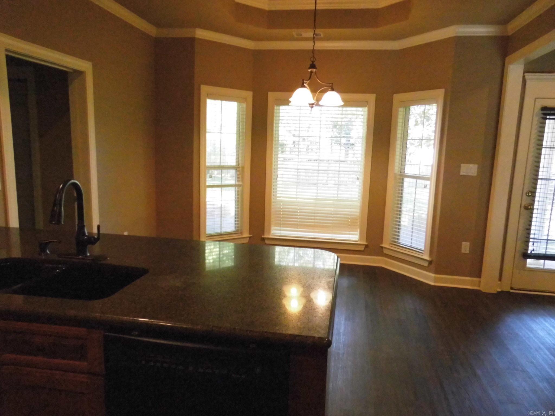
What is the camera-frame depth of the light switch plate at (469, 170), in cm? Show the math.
Opposite edges: (460, 169), (477, 169)
Actual span parallel to the image plane: about 18.4 cm
Span in pixels = 477 - 460 = 17 px
Focal length: about 400 px
Depth = focal length * actual span / span in pixels = 400 * 18.4 / 17 = 432.9 cm
